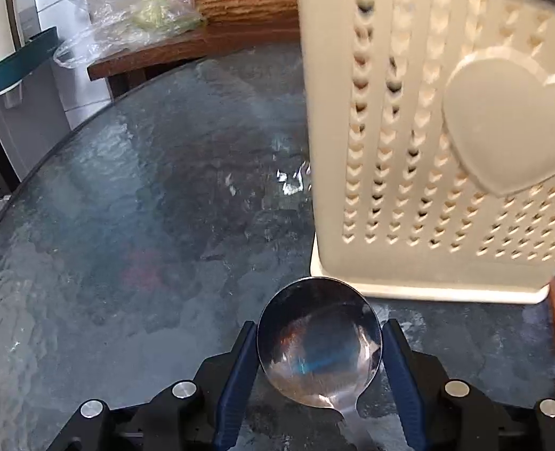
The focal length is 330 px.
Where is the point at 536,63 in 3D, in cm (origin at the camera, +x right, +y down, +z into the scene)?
(6.4, -4.4, 5.7)

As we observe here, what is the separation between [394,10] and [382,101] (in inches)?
1.01

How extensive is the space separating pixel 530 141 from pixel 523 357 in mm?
109

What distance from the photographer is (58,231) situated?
212mm

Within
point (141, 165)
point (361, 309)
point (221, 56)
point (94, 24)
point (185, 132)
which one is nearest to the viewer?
point (361, 309)

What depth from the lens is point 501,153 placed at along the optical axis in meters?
0.080

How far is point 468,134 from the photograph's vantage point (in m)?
0.079

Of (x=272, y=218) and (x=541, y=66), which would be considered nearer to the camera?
(x=541, y=66)

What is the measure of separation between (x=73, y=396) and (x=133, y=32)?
28.39 inches

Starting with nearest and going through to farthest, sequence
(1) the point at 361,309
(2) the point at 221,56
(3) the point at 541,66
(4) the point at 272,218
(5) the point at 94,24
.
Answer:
(3) the point at 541,66 < (1) the point at 361,309 < (4) the point at 272,218 < (2) the point at 221,56 < (5) the point at 94,24

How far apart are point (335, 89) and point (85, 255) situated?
0.626ft

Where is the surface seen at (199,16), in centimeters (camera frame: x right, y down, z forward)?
(-18.7, -45.6, 59.8)

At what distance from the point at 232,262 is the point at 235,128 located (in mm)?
147

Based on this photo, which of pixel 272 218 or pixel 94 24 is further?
pixel 94 24

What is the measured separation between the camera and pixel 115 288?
17.2 cm

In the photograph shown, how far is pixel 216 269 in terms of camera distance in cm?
17.5

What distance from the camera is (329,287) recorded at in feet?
0.393

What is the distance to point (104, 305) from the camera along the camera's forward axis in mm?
164

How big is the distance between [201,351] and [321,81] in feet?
0.406

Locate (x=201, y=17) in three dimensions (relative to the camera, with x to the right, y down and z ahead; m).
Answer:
(-0.182, -0.454, 0.601)

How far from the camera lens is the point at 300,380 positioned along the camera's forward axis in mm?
109

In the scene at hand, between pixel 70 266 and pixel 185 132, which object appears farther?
pixel 185 132

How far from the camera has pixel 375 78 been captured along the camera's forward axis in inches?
2.97
